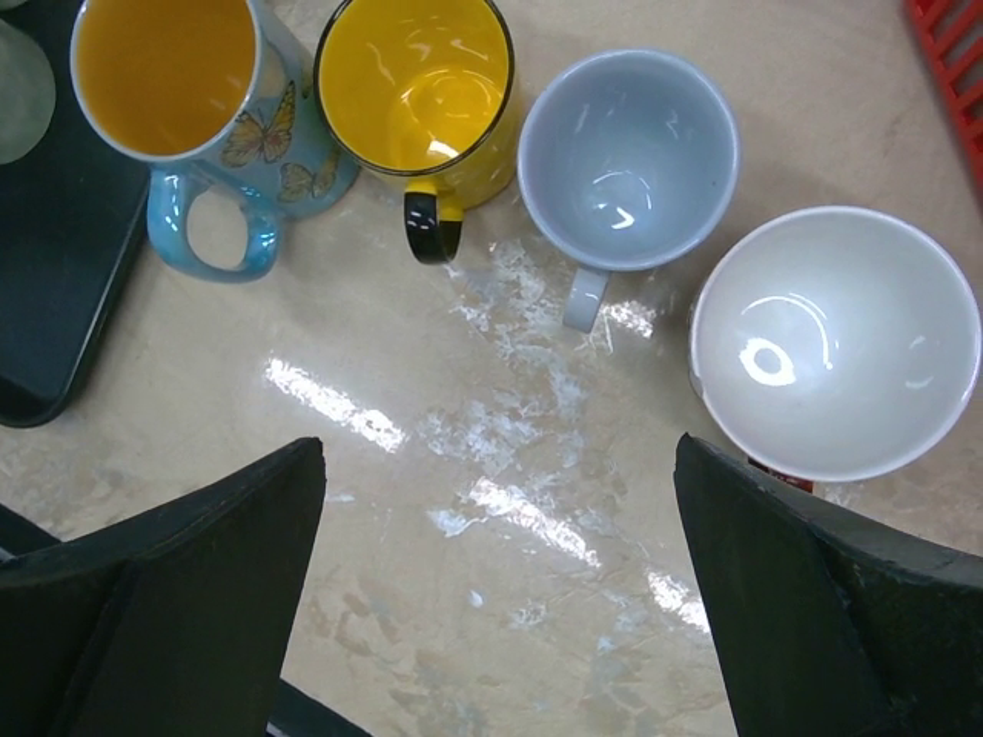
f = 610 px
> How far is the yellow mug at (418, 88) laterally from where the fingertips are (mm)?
left 45 millimeters
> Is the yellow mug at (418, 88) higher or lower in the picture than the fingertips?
higher
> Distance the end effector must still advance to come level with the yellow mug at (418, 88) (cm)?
roughly 24.9 centimeters
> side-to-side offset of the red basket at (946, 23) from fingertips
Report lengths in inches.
right 8.1 inches
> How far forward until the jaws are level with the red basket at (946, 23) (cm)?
roughly 22.3 centimeters
